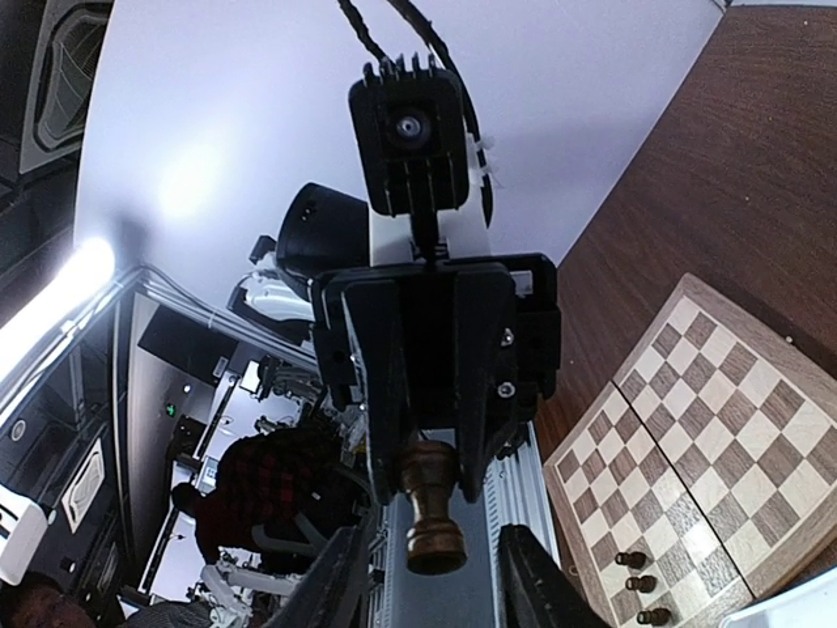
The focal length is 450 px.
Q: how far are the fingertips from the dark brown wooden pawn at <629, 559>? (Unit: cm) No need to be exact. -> 32 cm
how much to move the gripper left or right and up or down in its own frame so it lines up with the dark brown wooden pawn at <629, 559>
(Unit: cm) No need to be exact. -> right by 17 cm; down by 23 cm
